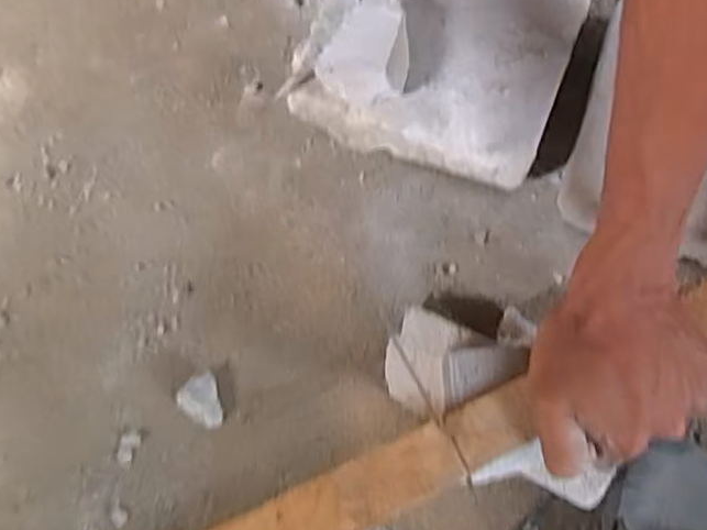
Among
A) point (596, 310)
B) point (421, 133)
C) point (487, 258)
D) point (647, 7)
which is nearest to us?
point (647, 7)

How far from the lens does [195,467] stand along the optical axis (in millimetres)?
558

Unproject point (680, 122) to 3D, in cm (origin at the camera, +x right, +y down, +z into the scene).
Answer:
(14.1, -6.1, 27.8)

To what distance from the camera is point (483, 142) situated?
1.673ft

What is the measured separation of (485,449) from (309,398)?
21.8cm

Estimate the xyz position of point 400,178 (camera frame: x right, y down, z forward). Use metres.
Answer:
(0.043, -0.076, 0.594)

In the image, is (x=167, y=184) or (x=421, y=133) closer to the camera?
(x=421, y=133)

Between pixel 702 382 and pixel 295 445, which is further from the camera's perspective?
pixel 295 445

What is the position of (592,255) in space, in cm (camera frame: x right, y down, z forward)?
(12.5, -0.5, 34.4)

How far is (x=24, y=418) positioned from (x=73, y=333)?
0.074 metres

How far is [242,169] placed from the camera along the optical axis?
61.3cm

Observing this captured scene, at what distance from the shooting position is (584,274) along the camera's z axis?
0.352 meters

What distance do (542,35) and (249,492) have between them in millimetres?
428

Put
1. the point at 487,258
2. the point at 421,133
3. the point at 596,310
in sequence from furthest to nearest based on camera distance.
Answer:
1. the point at 487,258
2. the point at 421,133
3. the point at 596,310

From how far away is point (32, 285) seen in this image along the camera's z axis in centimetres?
60.8

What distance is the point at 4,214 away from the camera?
0.623 meters

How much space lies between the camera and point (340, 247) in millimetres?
589

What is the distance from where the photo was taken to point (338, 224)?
0.594 metres

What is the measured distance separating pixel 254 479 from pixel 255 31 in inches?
15.56

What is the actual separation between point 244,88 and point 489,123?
23.7cm

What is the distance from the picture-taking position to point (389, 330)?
0.565 m

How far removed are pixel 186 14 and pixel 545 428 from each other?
499 millimetres
